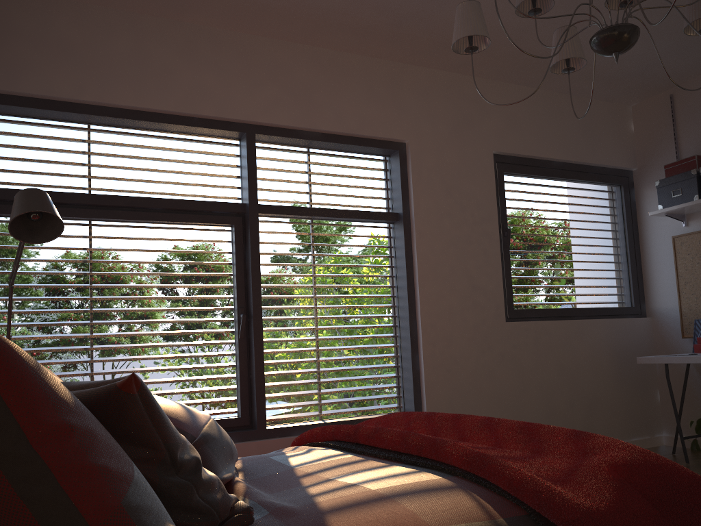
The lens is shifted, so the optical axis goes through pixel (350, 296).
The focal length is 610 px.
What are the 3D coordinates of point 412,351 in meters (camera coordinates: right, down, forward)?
(0.42, 0.37, 4.13)

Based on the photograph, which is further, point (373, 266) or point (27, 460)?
point (373, 266)

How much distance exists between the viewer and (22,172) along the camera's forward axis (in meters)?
3.31

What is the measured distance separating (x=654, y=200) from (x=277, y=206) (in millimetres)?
3279

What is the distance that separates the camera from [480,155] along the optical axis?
4506 millimetres

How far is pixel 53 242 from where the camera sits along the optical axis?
3.34 meters

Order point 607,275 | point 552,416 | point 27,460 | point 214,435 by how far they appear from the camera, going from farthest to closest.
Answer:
point 607,275 → point 552,416 → point 214,435 → point 27,460

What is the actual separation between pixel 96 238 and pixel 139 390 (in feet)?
8.53

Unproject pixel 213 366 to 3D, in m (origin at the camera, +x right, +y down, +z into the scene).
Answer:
(-0.82, 0.42, 3.65)

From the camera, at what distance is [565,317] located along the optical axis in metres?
4.78

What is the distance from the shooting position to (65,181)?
11.2 ft

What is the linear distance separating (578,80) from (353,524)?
14.5ft

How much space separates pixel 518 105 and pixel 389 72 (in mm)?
1156

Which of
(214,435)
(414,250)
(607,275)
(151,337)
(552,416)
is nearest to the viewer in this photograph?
(214,435)

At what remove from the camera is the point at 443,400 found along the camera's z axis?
4138 millimetres

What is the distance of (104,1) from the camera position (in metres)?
3.37

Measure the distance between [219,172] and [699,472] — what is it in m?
3.67

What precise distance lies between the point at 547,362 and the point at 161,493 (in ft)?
12.7

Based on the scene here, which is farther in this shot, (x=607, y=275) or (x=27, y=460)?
(x=607, y=275)

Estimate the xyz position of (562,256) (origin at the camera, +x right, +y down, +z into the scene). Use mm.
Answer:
(1699, -320, 4862)

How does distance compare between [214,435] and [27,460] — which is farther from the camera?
[214,435]

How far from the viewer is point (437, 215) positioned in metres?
4.27

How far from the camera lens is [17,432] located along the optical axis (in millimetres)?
786
